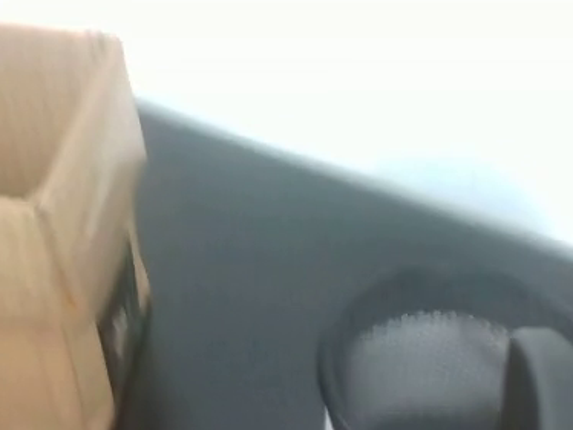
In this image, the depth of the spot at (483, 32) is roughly 44 cm.
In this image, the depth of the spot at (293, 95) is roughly 52 cm.
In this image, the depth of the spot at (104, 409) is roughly 36 cm.
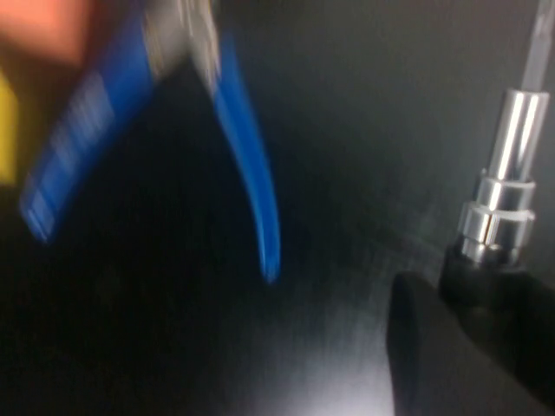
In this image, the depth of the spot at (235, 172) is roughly 24 cm.
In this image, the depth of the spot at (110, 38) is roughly 22 cm.
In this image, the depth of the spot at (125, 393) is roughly 23 cm.
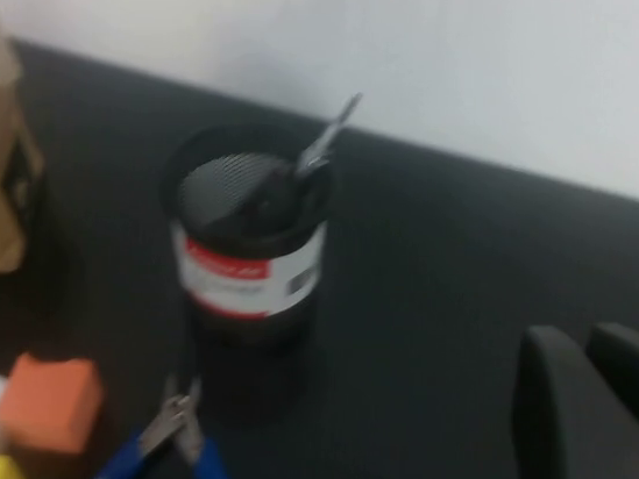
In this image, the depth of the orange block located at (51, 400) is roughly 34 cm.
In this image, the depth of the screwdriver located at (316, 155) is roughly 35 cm.
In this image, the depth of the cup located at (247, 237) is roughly 34 cm.
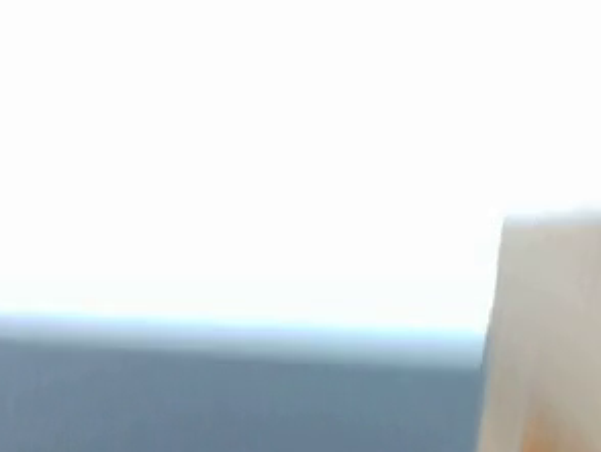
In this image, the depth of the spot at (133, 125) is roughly 56 cm.
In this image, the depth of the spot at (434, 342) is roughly 61 cm.
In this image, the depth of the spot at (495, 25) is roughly 54 cm.
